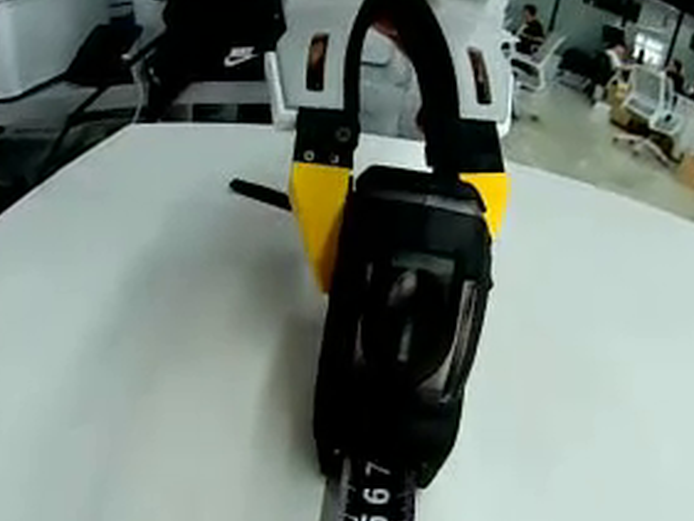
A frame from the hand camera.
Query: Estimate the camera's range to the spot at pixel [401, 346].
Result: 13.9 cm
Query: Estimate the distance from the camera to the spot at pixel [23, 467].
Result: 14.5 cm
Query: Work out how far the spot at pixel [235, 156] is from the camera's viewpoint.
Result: 41.8 cm
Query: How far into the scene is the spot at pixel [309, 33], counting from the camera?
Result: 18.3 cm
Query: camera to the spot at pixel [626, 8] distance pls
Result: 484.0 cm
